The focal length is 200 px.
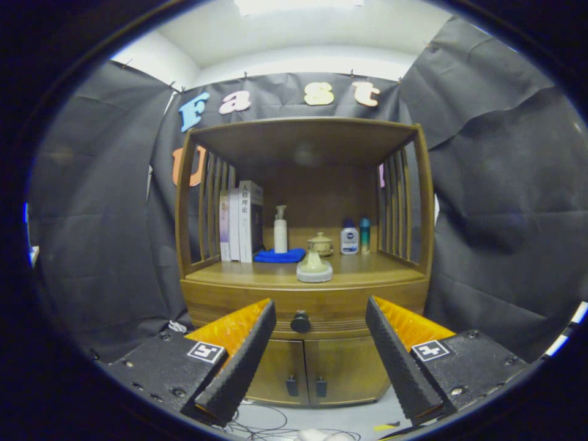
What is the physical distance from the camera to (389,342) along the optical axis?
7.8cm

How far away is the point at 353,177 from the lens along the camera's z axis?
2.249ft

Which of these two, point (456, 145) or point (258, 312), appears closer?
point (258, 312)

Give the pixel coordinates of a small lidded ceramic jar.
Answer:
(321, 244)

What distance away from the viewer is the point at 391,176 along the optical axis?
605 mm

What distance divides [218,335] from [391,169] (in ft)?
2.26

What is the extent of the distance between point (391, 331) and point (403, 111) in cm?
132.5

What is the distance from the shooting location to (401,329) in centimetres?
8.5

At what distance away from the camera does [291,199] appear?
27.46 inches

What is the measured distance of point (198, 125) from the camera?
943 millimetres

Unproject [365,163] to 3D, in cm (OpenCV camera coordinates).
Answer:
(25.1, -23.7, 64.4)

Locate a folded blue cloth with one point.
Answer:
(280,256)

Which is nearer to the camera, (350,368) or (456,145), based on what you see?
(350,368)

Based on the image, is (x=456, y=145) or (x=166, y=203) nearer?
(x=456, y=145)

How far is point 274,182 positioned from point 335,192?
0.22 m

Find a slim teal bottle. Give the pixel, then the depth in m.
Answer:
[364, 235], 0.657 m

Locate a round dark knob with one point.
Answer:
(300, 320)

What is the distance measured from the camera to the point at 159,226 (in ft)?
2.98

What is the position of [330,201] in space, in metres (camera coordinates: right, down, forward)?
(0.128, -0.076, 0.689)

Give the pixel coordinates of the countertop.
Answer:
(365, 269)

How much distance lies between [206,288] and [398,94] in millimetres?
1507

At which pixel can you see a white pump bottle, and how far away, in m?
(280, 230), 0.622 m

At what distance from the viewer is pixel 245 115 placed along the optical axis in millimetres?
935
